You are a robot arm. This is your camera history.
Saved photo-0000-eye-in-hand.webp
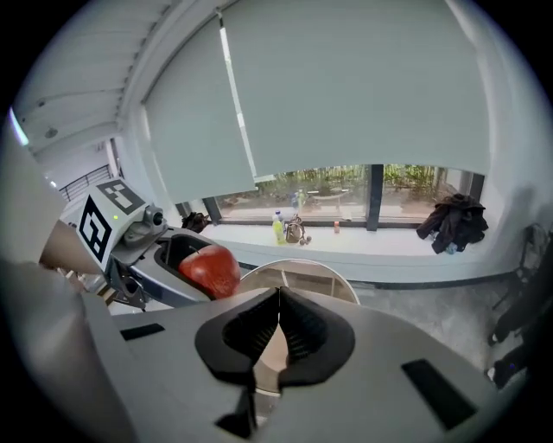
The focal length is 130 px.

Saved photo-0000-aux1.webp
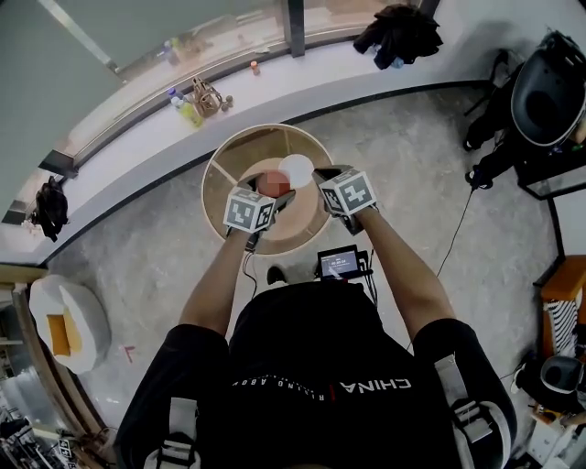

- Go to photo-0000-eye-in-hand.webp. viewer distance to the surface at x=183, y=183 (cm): 155.7
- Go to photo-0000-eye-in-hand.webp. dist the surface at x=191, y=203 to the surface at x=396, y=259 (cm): 294.6
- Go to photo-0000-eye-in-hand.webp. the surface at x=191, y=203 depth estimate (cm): 221.0
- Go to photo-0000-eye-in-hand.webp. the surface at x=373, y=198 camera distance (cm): 82.7
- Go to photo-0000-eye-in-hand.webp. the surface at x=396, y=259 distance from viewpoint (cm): 70.3
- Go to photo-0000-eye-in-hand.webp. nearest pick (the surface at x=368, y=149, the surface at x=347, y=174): surface at x=368, y=149
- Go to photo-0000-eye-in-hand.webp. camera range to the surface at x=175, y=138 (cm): 122.0
